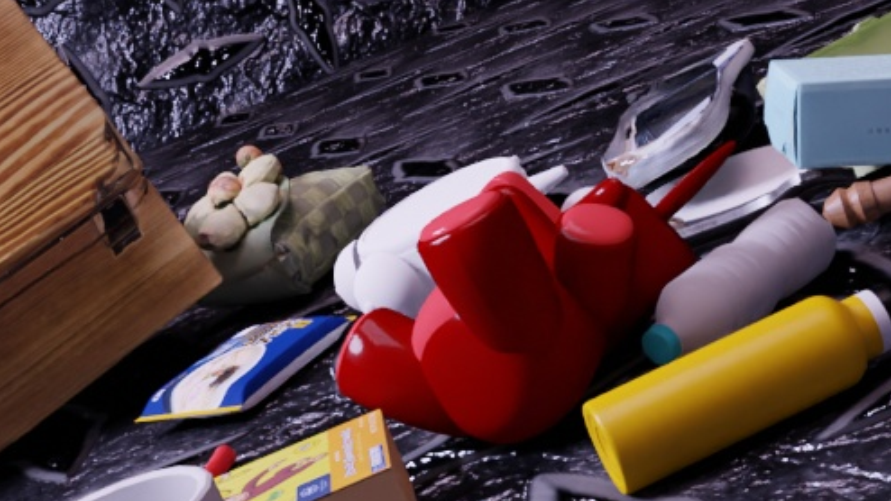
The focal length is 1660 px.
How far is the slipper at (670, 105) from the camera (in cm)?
119.6
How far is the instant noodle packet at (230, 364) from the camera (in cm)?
108.3
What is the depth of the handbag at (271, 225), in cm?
132.1
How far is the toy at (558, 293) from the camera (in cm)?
84.5
